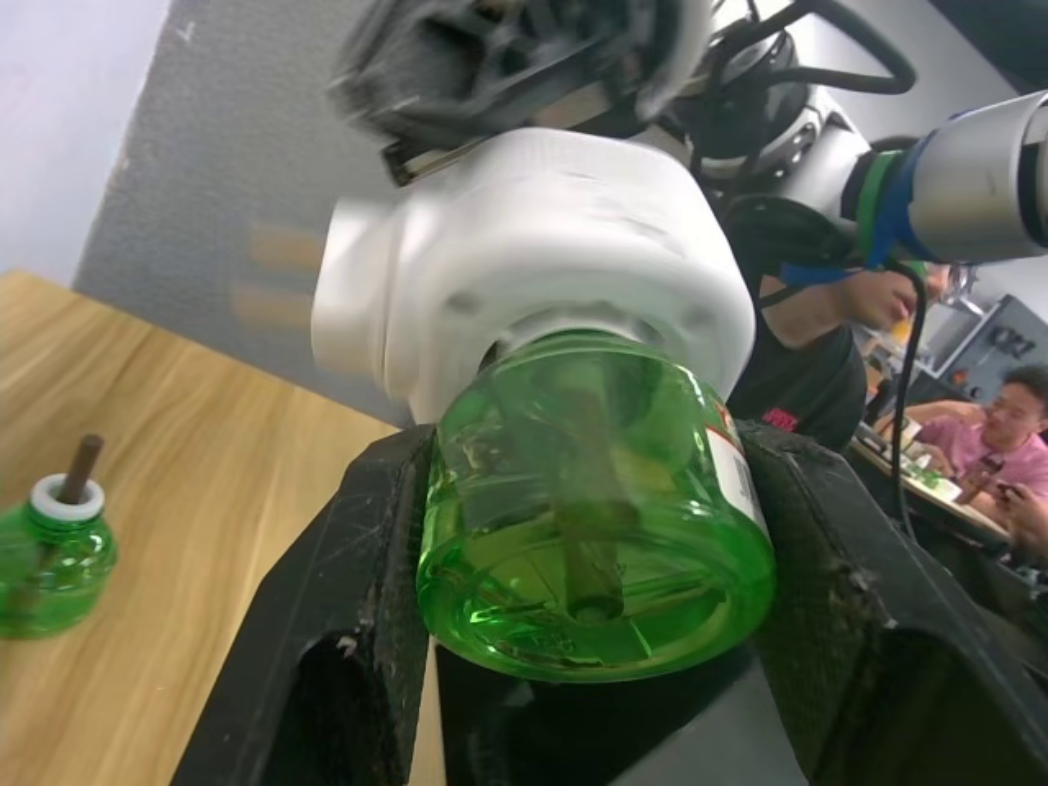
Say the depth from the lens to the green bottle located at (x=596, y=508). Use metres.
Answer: approximately 0.067 metres
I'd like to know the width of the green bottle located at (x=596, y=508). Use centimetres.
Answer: approximately 3.8 centimetres
